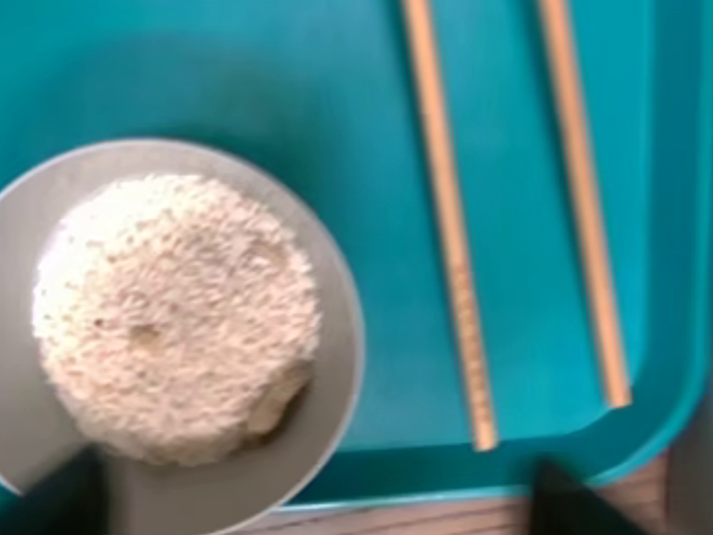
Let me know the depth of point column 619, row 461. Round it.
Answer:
Roughly 26 cm.
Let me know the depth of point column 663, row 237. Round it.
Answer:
Roughly 25 cm.
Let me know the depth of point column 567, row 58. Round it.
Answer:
Roughly 22 cm.
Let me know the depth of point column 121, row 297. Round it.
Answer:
Roughly 23 cm.
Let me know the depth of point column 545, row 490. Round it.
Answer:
Roughly 9 cm.
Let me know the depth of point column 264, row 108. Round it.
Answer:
Roughly 23 cm.
